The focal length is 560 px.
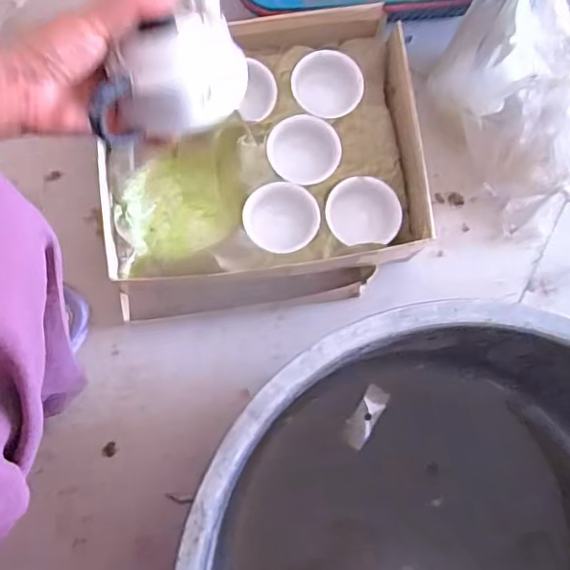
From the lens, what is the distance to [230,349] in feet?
1.653

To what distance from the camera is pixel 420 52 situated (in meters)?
0.602

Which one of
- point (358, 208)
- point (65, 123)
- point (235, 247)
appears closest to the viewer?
point (65, 123)

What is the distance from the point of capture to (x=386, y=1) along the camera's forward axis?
1.655 ft

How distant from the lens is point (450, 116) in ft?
1.813

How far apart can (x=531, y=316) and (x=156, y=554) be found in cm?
34.8

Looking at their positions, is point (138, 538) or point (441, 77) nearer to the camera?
point (138, 538)

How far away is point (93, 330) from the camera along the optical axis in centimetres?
48.7

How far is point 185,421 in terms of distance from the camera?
489mm

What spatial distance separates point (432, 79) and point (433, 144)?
0.065 metres

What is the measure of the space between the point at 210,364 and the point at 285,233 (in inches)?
5.30

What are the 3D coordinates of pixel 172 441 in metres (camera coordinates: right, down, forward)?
(-0.098, 0.134, 0.485)

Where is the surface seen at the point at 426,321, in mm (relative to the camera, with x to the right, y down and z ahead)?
(94, 24, 387)

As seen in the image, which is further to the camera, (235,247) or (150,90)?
(235,247)

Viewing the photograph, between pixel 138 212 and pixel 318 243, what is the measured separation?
0.160 meters

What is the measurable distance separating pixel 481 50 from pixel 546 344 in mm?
265

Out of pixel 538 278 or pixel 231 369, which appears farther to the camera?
pixel 538 278

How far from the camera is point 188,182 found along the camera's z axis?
1.682ft

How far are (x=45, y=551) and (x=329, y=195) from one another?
38.4 cm

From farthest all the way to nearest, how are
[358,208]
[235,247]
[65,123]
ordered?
[358,208] → [235,247] → [65,123]

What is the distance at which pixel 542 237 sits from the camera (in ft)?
1.871

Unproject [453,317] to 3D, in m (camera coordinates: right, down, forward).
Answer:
(0.112, 0.021, 0.388)

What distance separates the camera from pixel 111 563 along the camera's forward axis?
46.7 centimetres
